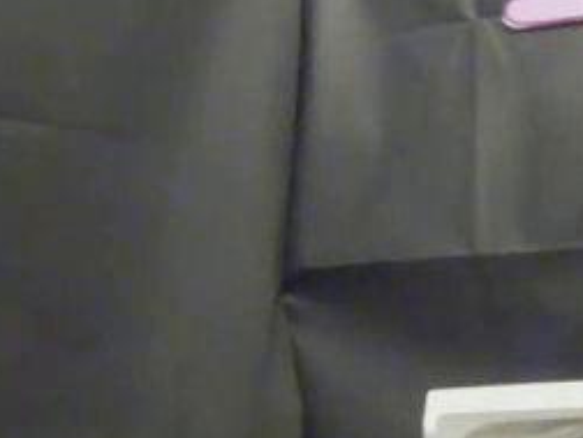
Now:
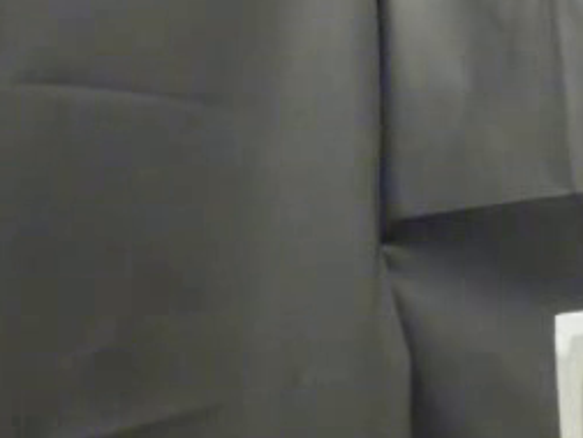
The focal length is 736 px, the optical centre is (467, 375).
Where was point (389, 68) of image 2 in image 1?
[307, 113]
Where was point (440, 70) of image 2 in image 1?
[356, 119]
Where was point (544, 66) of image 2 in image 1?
[459, 121]
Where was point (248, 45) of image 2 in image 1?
[167, 82]
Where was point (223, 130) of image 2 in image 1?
[132, 169]
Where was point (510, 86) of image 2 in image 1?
[422, 140]
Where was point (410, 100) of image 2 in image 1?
[323, 148]
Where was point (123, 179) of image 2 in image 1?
[28, 214]
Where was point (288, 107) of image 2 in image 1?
[200, 149]
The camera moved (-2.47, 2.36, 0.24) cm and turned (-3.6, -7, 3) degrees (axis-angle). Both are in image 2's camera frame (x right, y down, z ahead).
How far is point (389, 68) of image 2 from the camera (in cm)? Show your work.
Same point in image 1: (307, 113)
Lens distortion: too large to triangulate
Estimated depth ≈ 107.5 cm
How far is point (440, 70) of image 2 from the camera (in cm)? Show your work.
Same point in image 1: (356, 119)
Lens distortion: too large to triangulate
Estimated depth ≈ 103.8 cm
